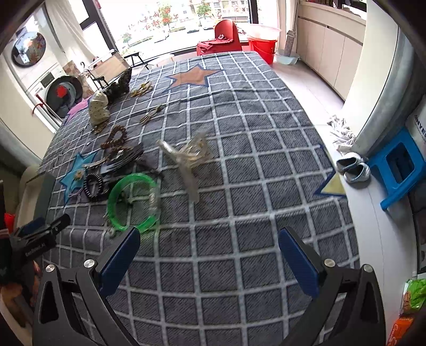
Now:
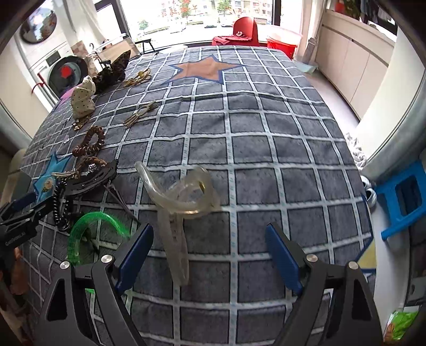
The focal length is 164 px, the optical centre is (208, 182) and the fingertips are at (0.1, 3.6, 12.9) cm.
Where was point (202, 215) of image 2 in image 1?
[203, 162]
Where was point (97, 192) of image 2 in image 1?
[127, 167]
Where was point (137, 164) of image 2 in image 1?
[157, 142]
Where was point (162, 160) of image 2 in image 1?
[174, 139]
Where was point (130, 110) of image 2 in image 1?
[142, 113]
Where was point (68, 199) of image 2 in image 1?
[102, 178]
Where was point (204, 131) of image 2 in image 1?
[199, 119]
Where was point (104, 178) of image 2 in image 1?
[134, 156]
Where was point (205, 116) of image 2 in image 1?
[199, 110]
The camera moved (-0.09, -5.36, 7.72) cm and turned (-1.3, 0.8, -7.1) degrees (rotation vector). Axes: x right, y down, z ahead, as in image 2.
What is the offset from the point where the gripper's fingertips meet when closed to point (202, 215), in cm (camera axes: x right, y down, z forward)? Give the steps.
Match in image 1: (203, 162)
Lens distortion: small
With the camera's turn undone = (203, 162) rotated by (1.3, -0.8, 7.1) degrees = (203, 158)
Shift in y = 158 - 215 = -57 px
Pixels from centre = 158 - 182 = -24 px
Depth = (focal length · move down - pixels from centre · move ahead) / shift = (164 · (-5.36) - (-24) · 7.72) / (-57) = (-879.04 - (-185.28)) / (-57) = -693.76 / (-57) = 12.2 cm
Right of the camera = (x - centre x) · depth / focal length = (202 - 208) · 12.2 / 164 = -0.4 cm
Down from the camera = (y - centre y) · depth / focal length = (215 - 182) · 12.2 / 164 = 2.5 cm
From the fingertips = (right, down, depth) - fingertips = (-0.4, 2.5, 12.2) - (0.1, 3.6, 12.9) = (-0.5, -1.1, -0.7) cm
Between the fingers? maybe
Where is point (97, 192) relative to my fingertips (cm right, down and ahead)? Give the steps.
Match in image 1: (127, 167)
Lens distortion: too large to triangulate
Estimated depth ≈ 15.0 cm
Right of the camera ≈ -12.2 cm
Down from the camera ≈ 1.1 cm
From the fingertips = (right, down, depth) - fingertips = (-12.2, 1.1, 15.0) - (0.1, 3.6, 12.9) = (-12.3, -2.5, 2.1) cm
Between the fingers? no
